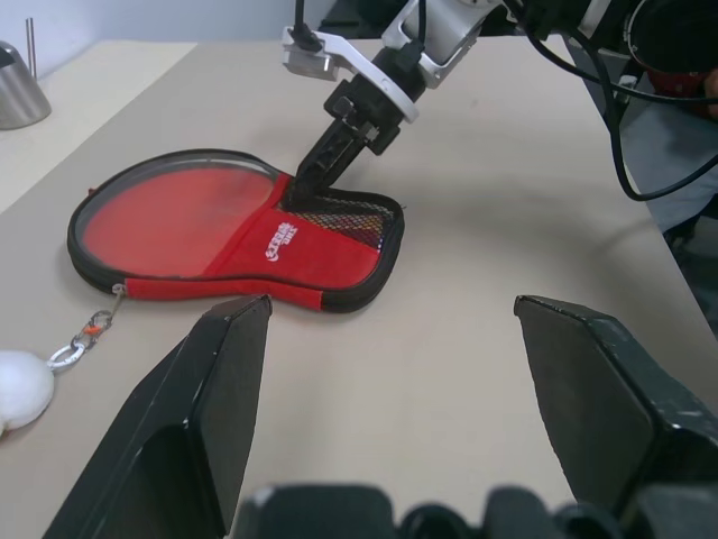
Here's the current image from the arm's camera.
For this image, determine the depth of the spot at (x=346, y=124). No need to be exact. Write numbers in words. Thirty-two centimetres.
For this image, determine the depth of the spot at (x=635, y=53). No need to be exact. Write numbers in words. Twenty-seven centimetres.
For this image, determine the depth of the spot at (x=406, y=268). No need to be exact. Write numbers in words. Thirty-two centimetres.
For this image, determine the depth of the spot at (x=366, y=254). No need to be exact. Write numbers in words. Thirty-one centimetres.
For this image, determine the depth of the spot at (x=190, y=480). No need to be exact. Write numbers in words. Six centimetres.
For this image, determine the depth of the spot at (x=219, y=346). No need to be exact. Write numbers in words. Seven centimetres.
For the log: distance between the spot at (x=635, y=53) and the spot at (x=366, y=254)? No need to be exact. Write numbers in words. Twenty-one centimetres.
